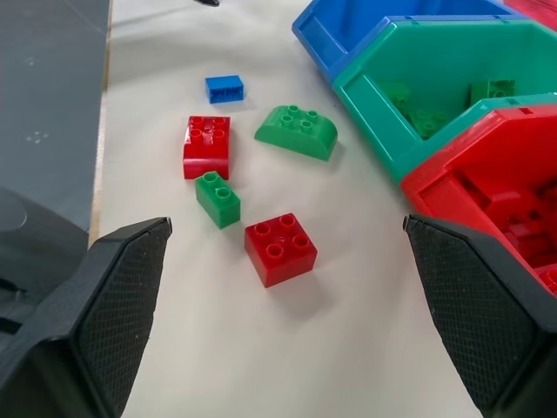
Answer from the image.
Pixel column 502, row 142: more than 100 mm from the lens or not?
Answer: Yes.
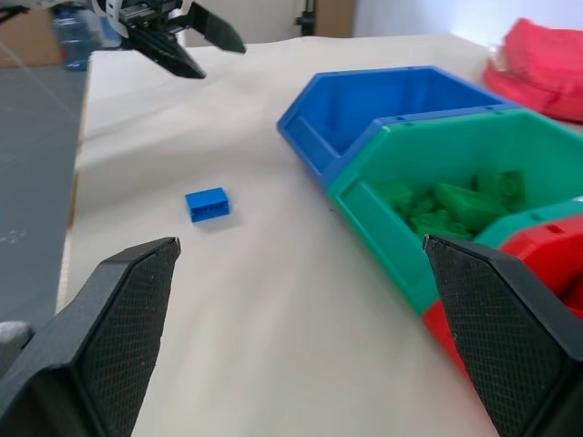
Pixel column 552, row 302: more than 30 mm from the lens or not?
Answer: Yes.
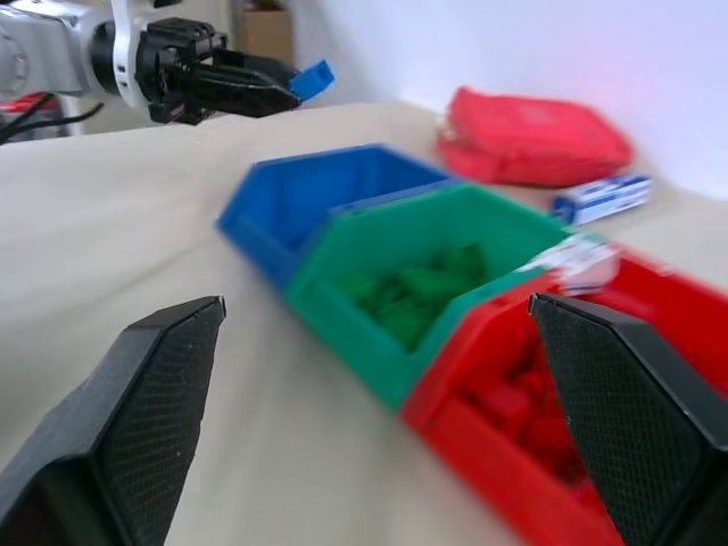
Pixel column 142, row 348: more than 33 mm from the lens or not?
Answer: Yes.
